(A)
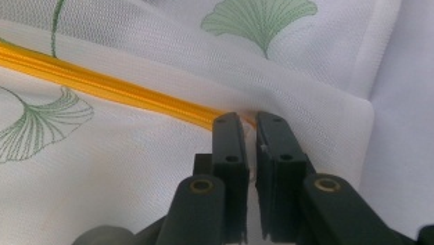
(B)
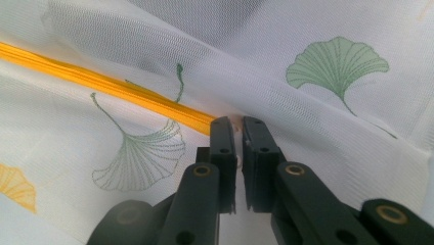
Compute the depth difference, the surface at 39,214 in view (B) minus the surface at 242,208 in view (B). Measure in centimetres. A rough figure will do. 6 centimeters
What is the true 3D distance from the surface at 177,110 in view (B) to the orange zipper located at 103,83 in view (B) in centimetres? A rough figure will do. 5 centimeters
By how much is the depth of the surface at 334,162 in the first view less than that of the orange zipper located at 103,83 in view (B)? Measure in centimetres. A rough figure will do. 3 centimeters
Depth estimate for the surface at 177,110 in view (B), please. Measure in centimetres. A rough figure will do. 13 centimeters
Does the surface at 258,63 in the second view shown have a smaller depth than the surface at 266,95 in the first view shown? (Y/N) N
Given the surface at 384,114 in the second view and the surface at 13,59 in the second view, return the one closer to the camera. The surface at 384,114 in the second view
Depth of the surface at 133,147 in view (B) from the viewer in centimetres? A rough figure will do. 14 centimeters
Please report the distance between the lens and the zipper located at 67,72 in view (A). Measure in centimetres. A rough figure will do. 14 centimeters
